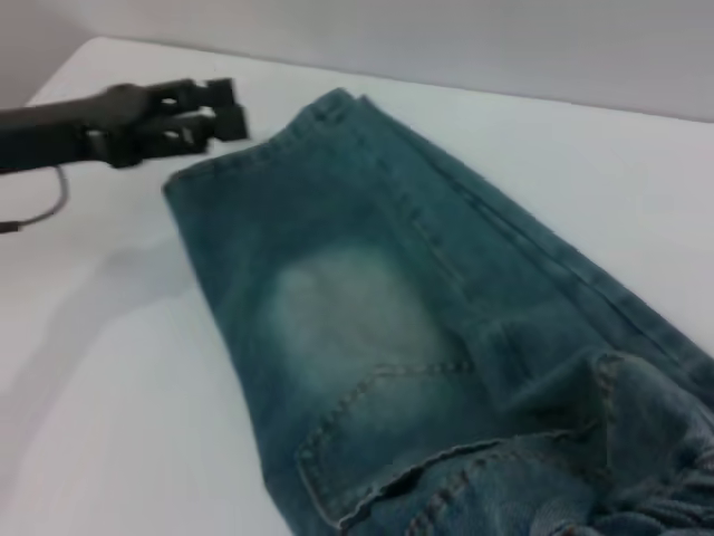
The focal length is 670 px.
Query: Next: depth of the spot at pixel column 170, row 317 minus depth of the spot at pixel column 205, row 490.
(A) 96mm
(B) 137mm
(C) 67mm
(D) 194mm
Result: (A)
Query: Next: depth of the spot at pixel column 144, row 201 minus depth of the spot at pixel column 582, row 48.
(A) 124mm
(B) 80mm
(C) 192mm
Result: (C)
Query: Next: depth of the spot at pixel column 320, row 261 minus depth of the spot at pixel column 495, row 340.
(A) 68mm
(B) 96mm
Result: (B)
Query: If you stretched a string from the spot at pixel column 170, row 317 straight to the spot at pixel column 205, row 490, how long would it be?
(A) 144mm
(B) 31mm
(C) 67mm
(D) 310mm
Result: (A)
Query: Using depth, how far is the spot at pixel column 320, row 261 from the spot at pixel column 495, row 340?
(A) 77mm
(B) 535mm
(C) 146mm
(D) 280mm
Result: (C)
